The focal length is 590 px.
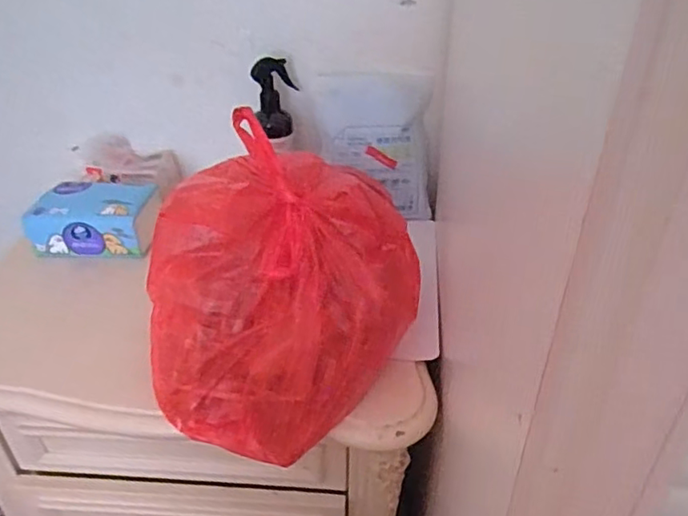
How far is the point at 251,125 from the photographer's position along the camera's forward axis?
0.55 meters

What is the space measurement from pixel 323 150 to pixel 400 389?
1.122 ft

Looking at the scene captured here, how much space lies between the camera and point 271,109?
0.77 metres

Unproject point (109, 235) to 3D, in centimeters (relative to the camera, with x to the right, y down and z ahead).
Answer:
(-28.2, -2.7, 72.6)

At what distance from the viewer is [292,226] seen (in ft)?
1.77

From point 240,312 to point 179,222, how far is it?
101 mm

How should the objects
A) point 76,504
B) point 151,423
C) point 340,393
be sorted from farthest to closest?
point 76,504 > point 151,423 > point 340,393

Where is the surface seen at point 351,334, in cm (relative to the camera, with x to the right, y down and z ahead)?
(0.6, 6.5, 50.0)

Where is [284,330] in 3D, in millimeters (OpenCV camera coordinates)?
(-49, 61, 496)

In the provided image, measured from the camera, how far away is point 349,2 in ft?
2.43

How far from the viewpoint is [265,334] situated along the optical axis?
19.78 inches

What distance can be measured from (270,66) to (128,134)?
0.26 meters

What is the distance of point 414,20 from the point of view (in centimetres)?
73.6

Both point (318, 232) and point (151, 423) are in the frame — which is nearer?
point (318, 232)

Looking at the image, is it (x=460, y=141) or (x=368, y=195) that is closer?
(x=368, y=195)

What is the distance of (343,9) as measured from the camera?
2.440 feet

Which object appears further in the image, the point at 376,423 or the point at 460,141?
the point at 460,141

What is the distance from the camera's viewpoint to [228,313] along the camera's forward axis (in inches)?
21.73

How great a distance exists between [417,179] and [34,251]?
0.49 m

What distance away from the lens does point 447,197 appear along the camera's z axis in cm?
73.2

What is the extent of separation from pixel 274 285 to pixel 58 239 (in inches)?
13.97

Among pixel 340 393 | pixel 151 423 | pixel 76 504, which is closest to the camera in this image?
pixel 340 393

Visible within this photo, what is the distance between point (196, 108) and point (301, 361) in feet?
1.52
